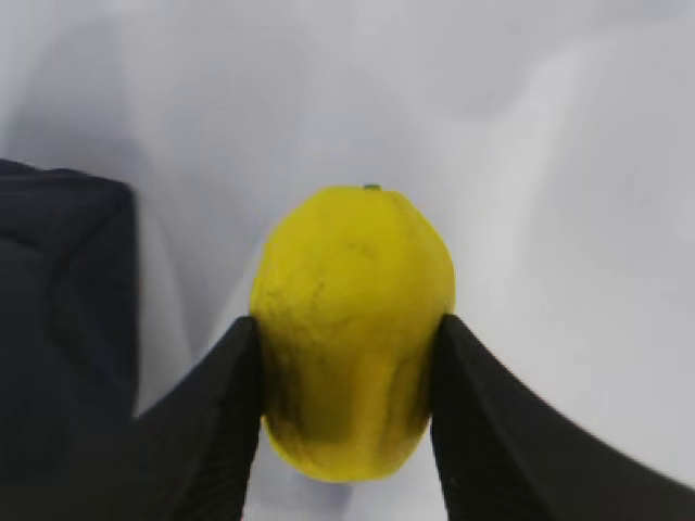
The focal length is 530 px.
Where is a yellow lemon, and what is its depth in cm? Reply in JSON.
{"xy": [353, 292], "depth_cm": 10.7}
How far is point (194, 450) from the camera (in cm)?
6.9
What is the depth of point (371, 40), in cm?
22.9
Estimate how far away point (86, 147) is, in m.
0.274
